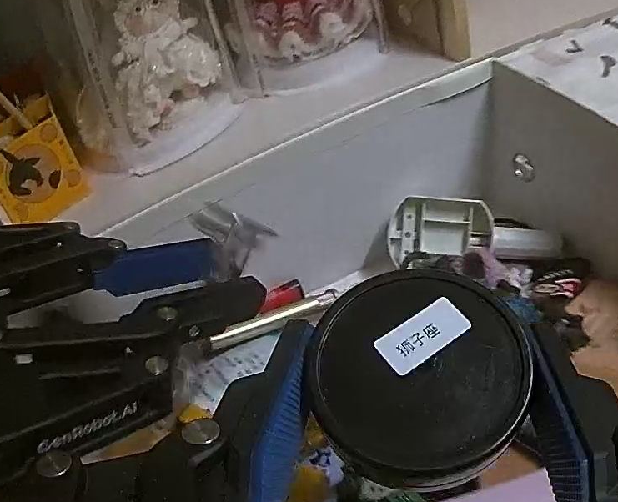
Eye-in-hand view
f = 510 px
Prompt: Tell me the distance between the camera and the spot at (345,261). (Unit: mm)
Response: The depth is 332 millimetres.

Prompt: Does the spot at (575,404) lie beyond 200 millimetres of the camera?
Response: no

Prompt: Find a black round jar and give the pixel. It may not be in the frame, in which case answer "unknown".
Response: (420,366)

